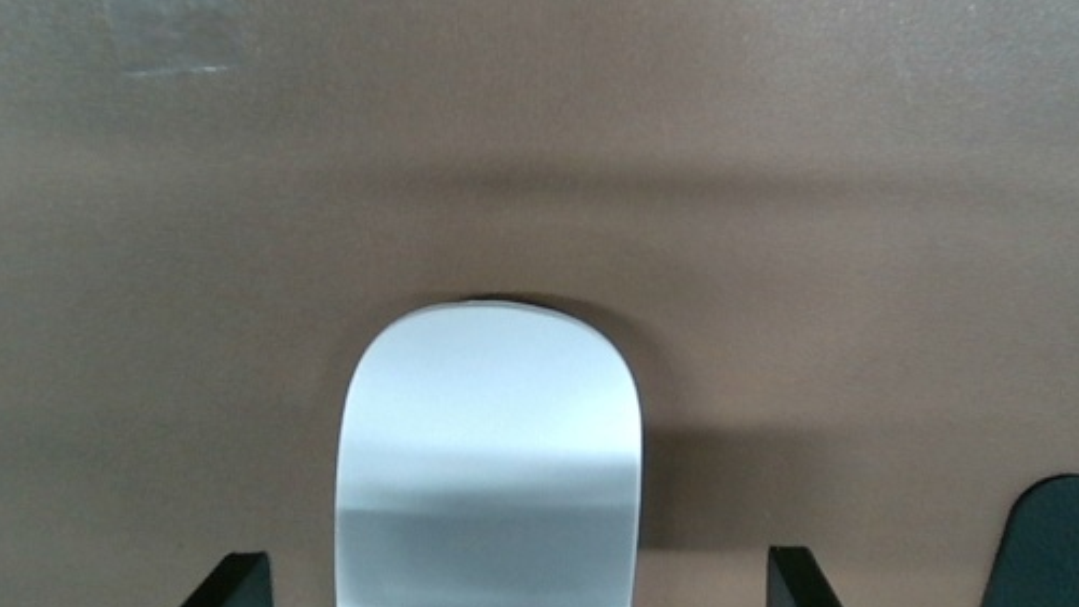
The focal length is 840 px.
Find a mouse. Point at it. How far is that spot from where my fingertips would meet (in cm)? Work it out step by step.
Where the fingertips would meet: pixel (523, 565), depth ≈ 16.4 cm
Mouse: pixel (490, 424), depth ≈ 16.2 cm
Ahead = object depth − fingertip depth = 16.2 − 16.4 = -0.2 cm
Right of the fingertips ≈ -0.6 cm
Down from the fingertips ≈ -2.8 cm
Total distance = √(ahead² + right² + down²) = √((-0.2)² + (-0.6)² + (-2.8)²) = 2.9 cm
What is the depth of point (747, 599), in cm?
18.6
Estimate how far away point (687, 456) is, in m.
0.18
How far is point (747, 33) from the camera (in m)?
0.15
